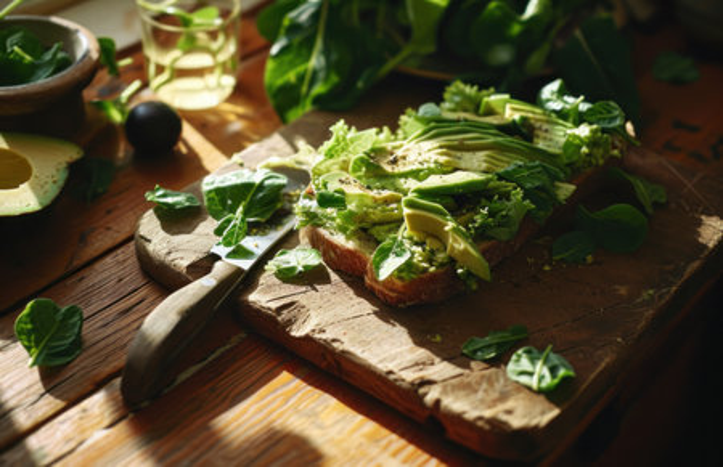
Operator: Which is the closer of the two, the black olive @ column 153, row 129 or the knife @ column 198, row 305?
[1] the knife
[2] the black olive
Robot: 1
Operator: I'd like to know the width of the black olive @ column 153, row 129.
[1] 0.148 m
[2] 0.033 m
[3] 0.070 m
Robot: 2
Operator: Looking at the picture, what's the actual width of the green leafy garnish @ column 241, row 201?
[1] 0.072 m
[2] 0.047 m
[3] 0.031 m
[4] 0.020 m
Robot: 3
